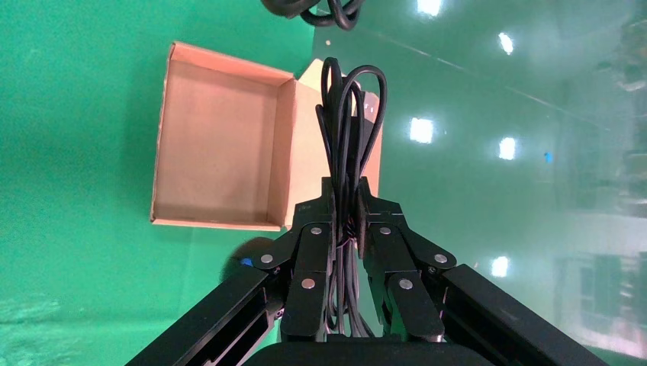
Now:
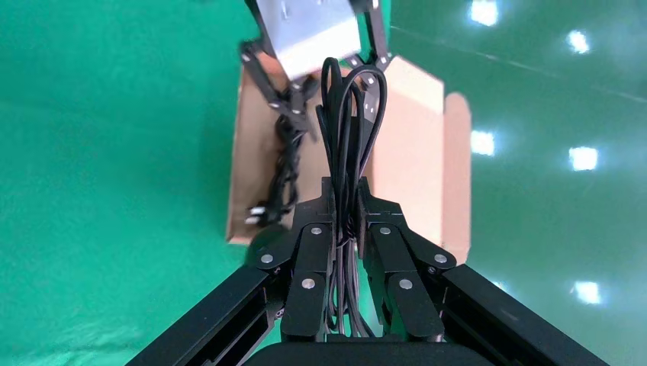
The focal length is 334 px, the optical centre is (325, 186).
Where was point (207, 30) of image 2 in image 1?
[131, 16]
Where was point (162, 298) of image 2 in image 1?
[84, 278]
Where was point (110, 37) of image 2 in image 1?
[20, 16]
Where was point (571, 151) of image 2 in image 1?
[485, 144]
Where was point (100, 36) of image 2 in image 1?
[8, 13]
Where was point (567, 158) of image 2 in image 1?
[480, 151]
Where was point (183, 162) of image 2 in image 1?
[106, 148]
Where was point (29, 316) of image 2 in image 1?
out of view
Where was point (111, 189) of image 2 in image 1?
[27, 173]
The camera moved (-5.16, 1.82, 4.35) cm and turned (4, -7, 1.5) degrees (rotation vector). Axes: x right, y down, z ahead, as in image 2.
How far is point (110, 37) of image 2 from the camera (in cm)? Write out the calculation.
Same point in image 1: (20, 16)
Lens distortion: small
Corrected for the turn = (20, 16) rotated by (-4, 7, -1.5) degrees = (92, 65)
Parallax in y = 65 − 37 = 28 px
Pixels from centre = 65 − 186 = -121 px
Depth = (focal length × move down − pixels from centre × move ahead) / parallax = (334 × 1.82 − (-121) × 4.35) / 28 = (607.88 − (-526.35)) / 28 = 1134.23 / 28 = 40.5 cm
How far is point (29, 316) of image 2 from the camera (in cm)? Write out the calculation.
Same point in image 1: out of view, so can't triangulate
Depth by eye ≈ 34.9 cm
